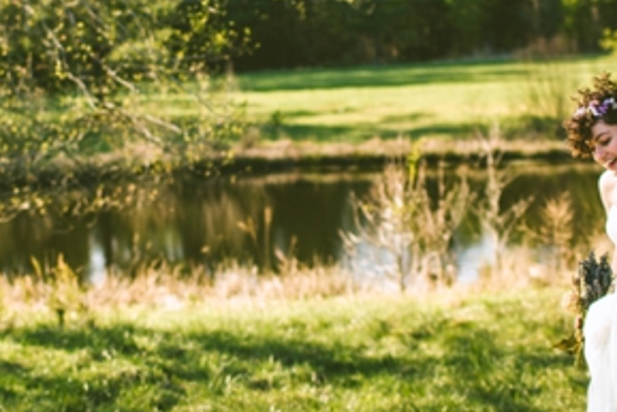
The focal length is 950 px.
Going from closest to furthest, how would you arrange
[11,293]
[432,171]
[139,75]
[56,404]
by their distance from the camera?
1. [56,404]
2. [139,75]
3. [11,293]
4. [432,171]

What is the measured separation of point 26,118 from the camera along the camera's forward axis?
28.0 ft

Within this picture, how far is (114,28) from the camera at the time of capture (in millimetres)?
8118

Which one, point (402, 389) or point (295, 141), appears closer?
point (402, 389)

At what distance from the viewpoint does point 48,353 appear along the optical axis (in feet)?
23.0

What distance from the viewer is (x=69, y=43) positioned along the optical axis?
29.5 ft

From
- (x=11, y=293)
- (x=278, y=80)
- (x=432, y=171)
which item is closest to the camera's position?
(x=11, y=293)

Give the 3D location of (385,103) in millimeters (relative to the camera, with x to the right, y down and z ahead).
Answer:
(2950, -4033, 37236)

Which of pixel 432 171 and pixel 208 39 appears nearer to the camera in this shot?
pixel 208 39

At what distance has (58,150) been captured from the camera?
8582mm

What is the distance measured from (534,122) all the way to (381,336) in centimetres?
2159

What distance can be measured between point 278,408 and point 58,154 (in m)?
4.01

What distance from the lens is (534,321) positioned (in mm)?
8152

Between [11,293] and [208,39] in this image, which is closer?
[208,39]

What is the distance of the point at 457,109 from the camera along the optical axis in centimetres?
3389

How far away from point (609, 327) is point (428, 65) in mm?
55363

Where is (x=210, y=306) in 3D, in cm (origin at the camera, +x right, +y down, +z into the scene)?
(-109, 109, 1043)

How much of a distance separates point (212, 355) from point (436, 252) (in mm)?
5909

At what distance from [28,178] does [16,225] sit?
11.8 meters

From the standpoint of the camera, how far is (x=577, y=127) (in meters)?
3.75

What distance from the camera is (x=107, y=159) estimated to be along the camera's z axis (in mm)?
9481

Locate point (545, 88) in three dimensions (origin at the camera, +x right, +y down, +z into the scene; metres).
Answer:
(7.48, -3.78, 30.76)

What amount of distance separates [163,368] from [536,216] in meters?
13.3
